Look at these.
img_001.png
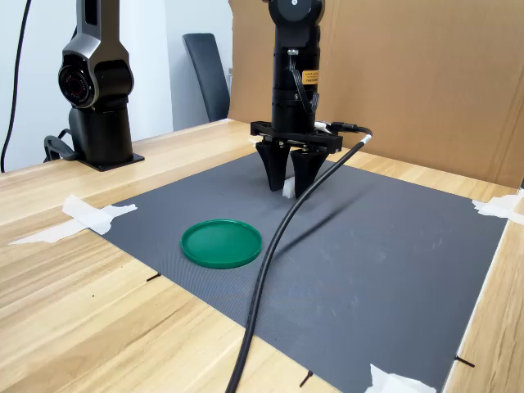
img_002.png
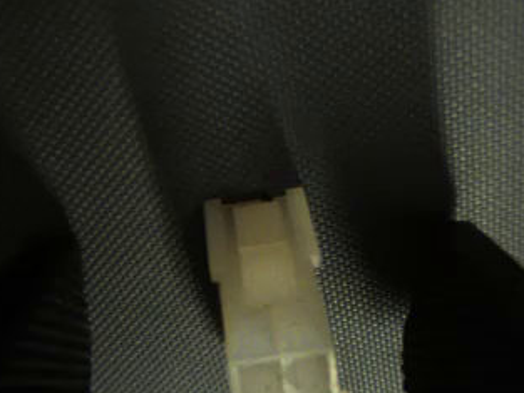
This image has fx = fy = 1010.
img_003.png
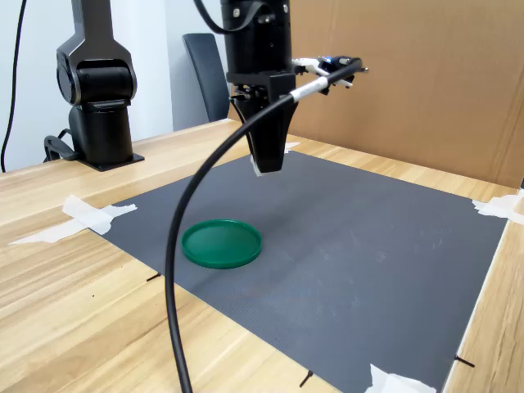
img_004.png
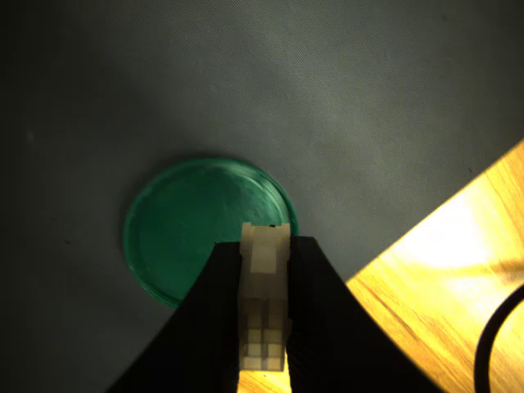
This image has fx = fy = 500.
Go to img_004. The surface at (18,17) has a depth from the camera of 7.3 in.
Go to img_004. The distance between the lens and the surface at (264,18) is 7.6 in.
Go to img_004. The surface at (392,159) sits 8.6 in from the camera.
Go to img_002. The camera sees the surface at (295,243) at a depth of 4.3 in.
